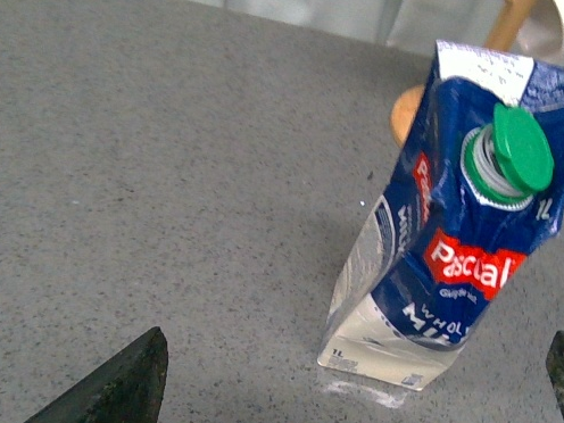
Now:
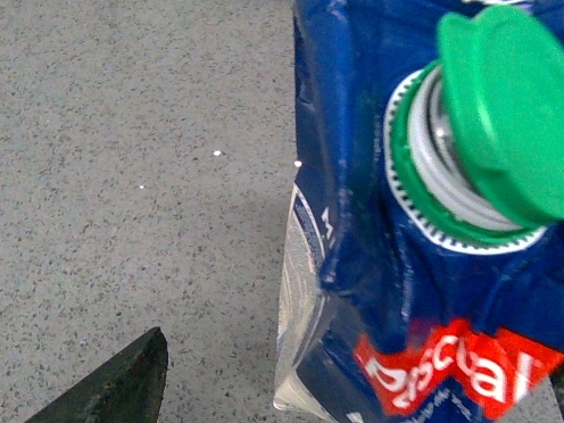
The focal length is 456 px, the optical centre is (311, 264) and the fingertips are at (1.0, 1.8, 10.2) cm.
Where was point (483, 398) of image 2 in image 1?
[485, 286]
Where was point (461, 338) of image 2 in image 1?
[478, 259]
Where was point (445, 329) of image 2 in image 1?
[472, 249]
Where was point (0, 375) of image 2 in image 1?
[125, 295]
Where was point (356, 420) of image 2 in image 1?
[408, 310]
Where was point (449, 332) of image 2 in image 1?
[473, 253]
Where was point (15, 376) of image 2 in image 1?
[135, 298]
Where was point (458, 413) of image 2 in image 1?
[470, 302]
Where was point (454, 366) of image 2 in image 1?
[471, 276]
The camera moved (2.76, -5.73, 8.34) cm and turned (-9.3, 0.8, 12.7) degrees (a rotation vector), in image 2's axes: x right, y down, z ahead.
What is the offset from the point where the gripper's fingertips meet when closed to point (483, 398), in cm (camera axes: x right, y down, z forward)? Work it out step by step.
Match in image 1: (485, 286)
Lens distortion: small
Without the rotation = (485, 286) rotated by (9.3, -0.8, -12.7) degrees = (472, 174)
Parallax in y = 174 - 398 = -224 px
Pixels from centre = 174 - 264 = -90 px
Depth = (focal length · move down - pixels from centre · move ahead) / parallax = (456 · (-5.73) - (-90) · 8.34) / (-224) = (-2612.88 - (-750.6)) / (-224) = -1862.28 / (-224) = 8.3 cm
Right of the camera = (x - centre x) · depth / focal length = (483 - 311) · 8.3 / 456 = 3.1 cm
Down from the camera = (y - centre y) · depth / focal length = (398 - 264) · 8.3 / 456 = 2.4 cm
Offset = (right, down, depth) - fingertips = (3.1, 2.4, 8.3) - (1.0, 1.8, 10.2) = (2.1, 0.6, -1.9) cm
If I closed now, would that point be between the fingertips? maybe
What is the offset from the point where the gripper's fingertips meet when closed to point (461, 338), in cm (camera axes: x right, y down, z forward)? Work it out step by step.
Match in image 1: (478, 259)
Lens distortion: small
Without the rotation = (478, 259) rotated by (9.3, -0.8, -12.7) degrees = (461, 148)
Parallax in y = 148 - 338 = -190 px
Pixels from centre = 148 - 264 = -116 px
Depth = (focal length · move down - pixels from centre · move ahead) / parallax = (456 · (-5.73) - (-116) · 8.34) / (-190) = (-2612.88 - (-967.44)) / (-190) = -1645.44 / (-190) = 8.7 cm
Right of the camera = (x - centre x) · depth / focal length = (461 - 311) · 8.7 / 456 = 2.9 cm
Down from the camera = (y - centre y) · depth / focal length = (338 - 264) · 8.7 / 456 = 1.4 cm
Offset = (right, down, depth) - fingertips = (2.9, 1.4, 8.7) - (1.0, 1.8, 10.2) = (1.9, -0.4, -1.5) cm
If I closed now, would that point be between the fingertips? maybe
